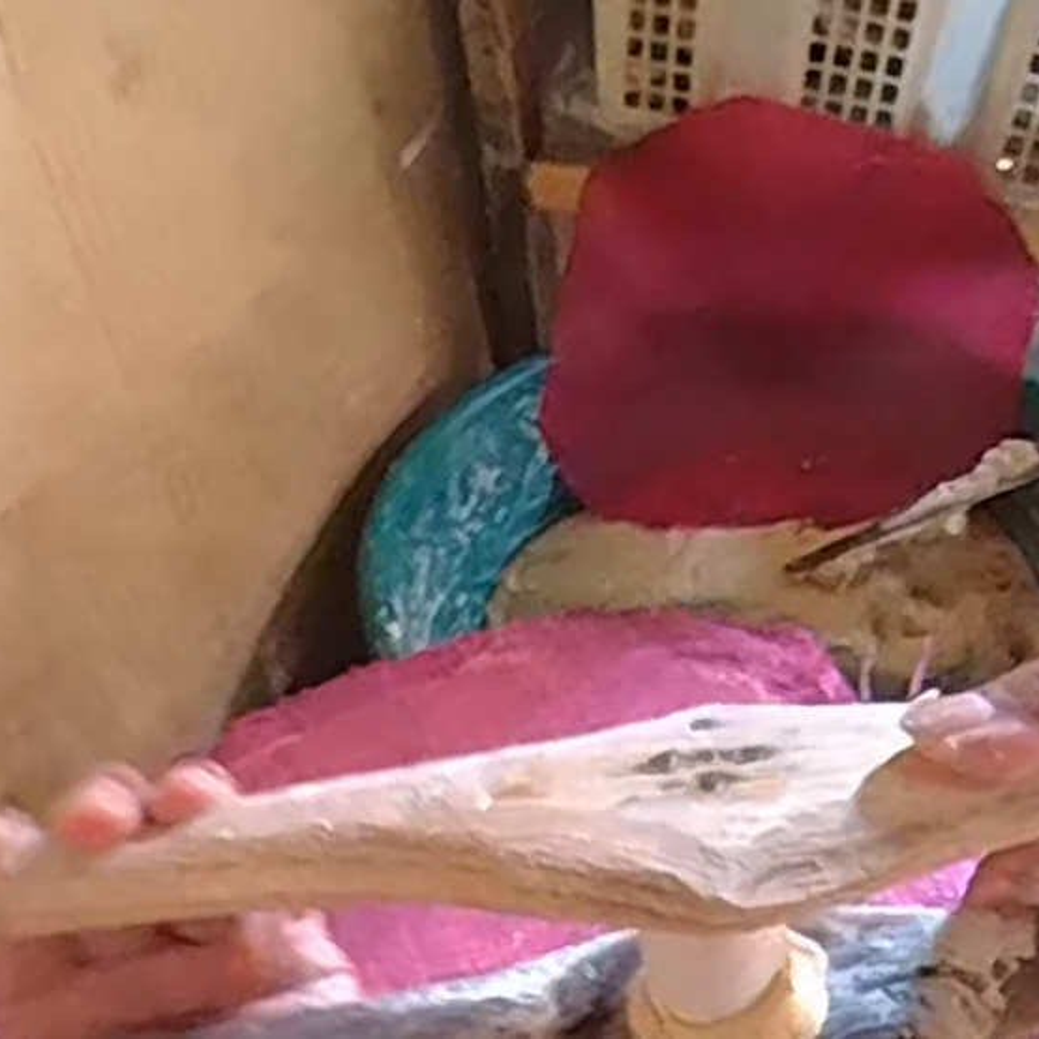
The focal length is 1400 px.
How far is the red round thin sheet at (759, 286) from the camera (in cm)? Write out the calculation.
Endpoints: (555, 311), (1038, 311)
Real size ≈ 31.9 cm
Size in pixels = 1038 − 555 = 483 px
Depth = focal length × real size / size in pixels = 1400 × 31.9 / 483 = 92.5 cm
